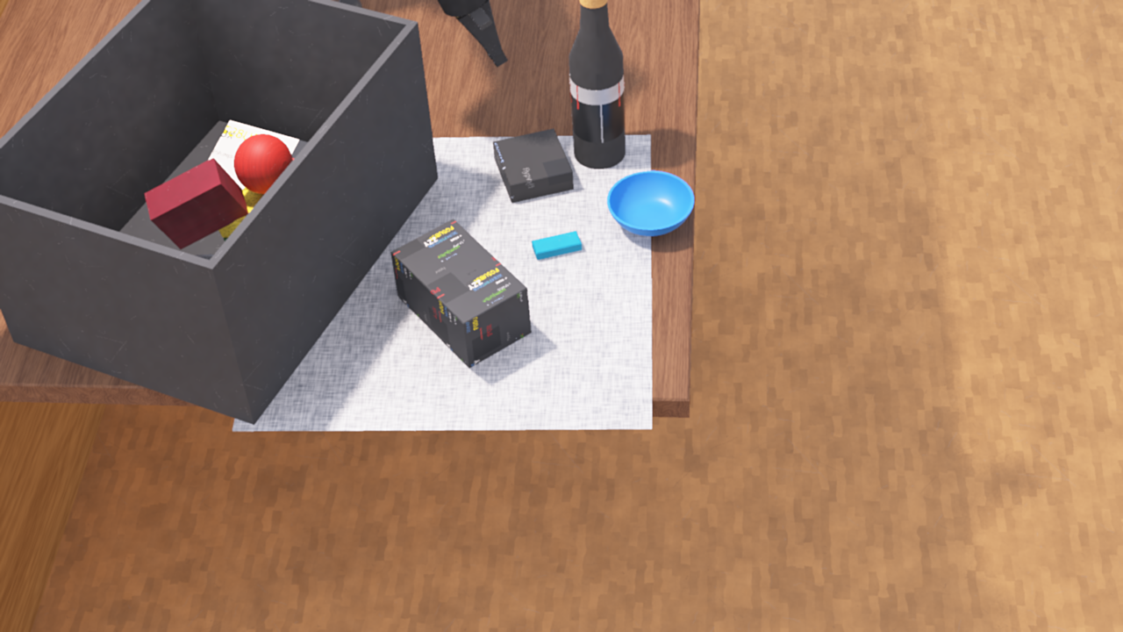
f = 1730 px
I want to know how far the block @ (556, 245) is from the camera. (Unit: m)
roughly 1.88 m
Which has the larger distance to the camera, pixel (411, 519) or the box @ (461, 292)?
pixel (411, 519)
what is distance between the block @ (556, 245) and the box @ (461, 292)
(Unit: m)
roughly 0.16 m
Tell me how far it is between the bowl @ (650, 203) and pixel (681, 199). (Unit: m)
roughly 0.04 m
